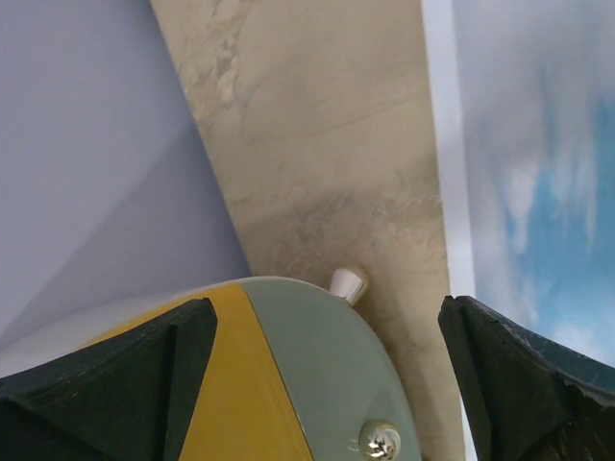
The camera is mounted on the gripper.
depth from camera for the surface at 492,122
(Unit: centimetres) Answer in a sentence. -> From where the picture was taken, the surface at 492,122 is about 19.1 cm away.
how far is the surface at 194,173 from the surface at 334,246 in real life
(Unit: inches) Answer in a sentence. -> The actual distance between the surface at 334,246 and the surface at 194,173 is close to 5.9 in.
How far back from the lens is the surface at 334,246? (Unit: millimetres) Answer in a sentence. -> In camera coordinates, the surface at 334,246 has a depth of 282 mm.
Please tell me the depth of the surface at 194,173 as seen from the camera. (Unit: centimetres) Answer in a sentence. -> The surface at 194,173 appears at a camera distance of 36.2 cm.
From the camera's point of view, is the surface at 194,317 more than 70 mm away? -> yes
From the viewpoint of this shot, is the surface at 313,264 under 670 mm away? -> yes
